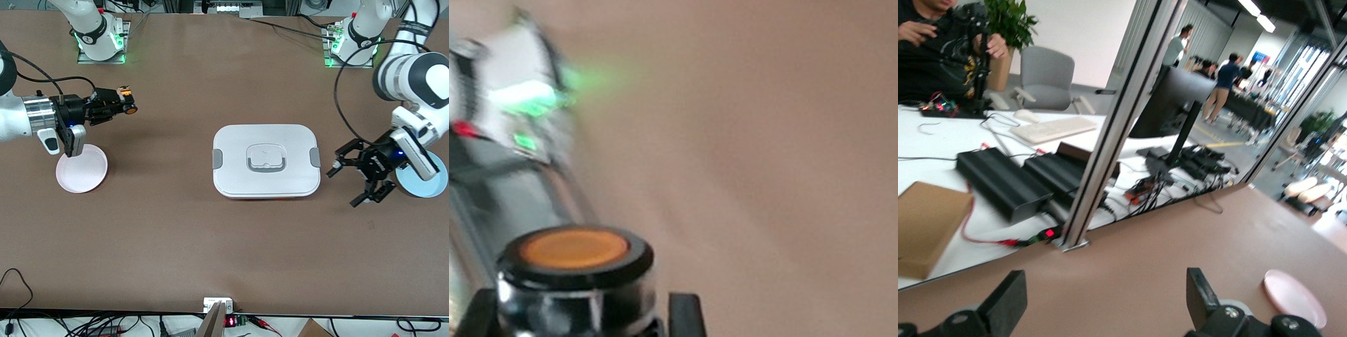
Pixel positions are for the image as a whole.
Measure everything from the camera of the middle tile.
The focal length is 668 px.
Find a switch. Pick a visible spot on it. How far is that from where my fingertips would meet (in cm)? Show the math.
Where the fingertips would meet: at (591, 330), depth ≈ 16.4 cm
Switch: at (573, 305), depth ≈ 12.8 cm
Ahead = object depth − fingertip depth = 12.8 − 16.4 = -3.6 cm
Right of the fingertips ≈ -0.1 cm
Down from the fingertips ≈ -1.8 cm
Total distance = √(ahead² + right² + down²) = √((-3.6)² + (-0.1)² + (-1.8)²) = 4.0 cm
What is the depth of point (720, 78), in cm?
66.5
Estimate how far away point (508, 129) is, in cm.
105.4
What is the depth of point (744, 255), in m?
0.684
